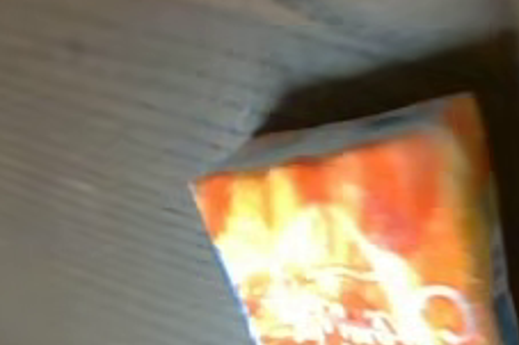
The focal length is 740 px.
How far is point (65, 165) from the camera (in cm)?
18.6
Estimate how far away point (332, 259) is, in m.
0.132
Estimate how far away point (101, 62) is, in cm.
16.9
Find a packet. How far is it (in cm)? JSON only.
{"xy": [346, 204], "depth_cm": 12.7}
